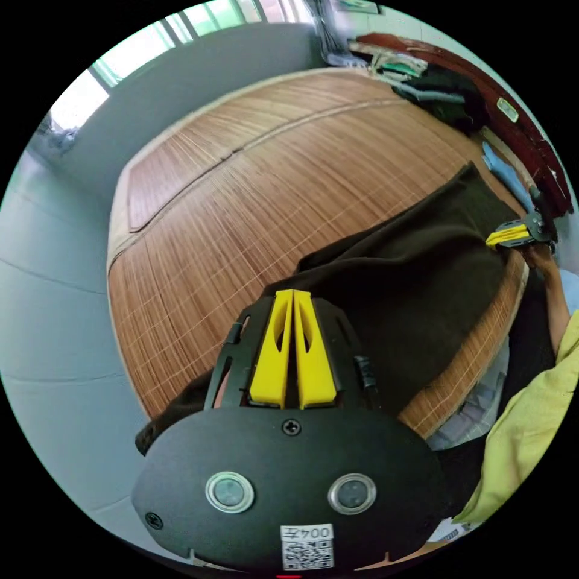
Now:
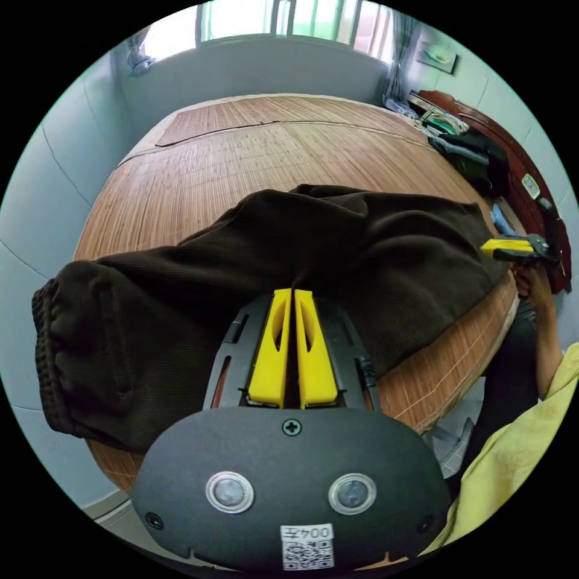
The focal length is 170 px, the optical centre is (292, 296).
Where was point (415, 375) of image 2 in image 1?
[433, 386]
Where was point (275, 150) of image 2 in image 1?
[249, 194]
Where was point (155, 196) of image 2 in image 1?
[162, 294]
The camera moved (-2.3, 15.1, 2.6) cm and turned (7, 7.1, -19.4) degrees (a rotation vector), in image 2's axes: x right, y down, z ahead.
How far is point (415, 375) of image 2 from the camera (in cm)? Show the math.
Match in image 1: (433, 386)
Lens distortion: too large to triangulate
Depth by eye ≈ 19.7 cm
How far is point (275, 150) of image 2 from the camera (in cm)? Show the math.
Match in image 1: (249, 194)
Lens distortion: too large to triangulate
Depth by eye ≈ 33.8 cm
